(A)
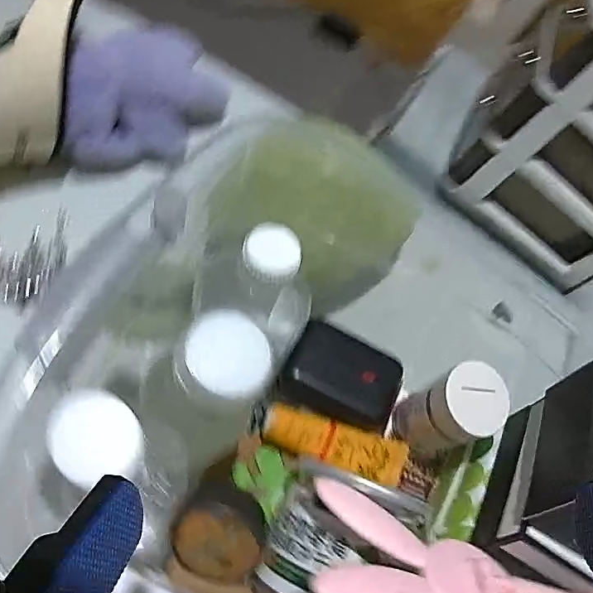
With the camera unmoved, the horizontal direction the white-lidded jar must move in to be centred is left.
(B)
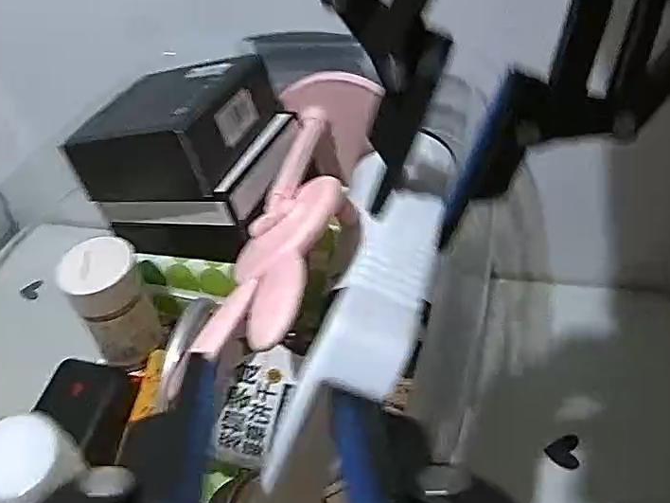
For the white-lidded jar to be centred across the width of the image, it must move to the right.
